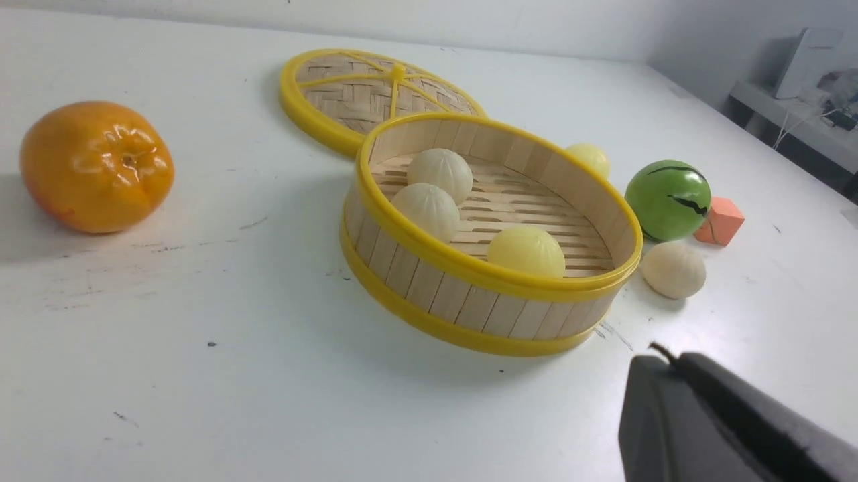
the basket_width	7 inches.
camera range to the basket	14 inches.
